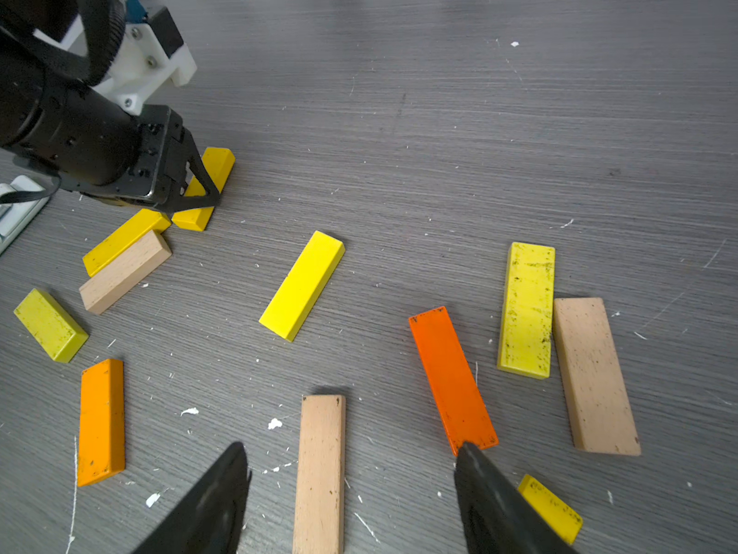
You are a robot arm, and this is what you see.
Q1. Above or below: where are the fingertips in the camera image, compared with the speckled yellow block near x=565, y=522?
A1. Above.

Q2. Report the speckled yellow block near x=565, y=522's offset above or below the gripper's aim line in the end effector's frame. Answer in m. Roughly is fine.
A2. 0.10 metres down.

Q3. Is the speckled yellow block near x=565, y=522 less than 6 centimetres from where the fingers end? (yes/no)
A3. No

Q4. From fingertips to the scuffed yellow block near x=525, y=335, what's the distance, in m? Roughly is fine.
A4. Approximately 0.16 metres.

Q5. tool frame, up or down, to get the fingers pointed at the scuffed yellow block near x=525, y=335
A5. Down.

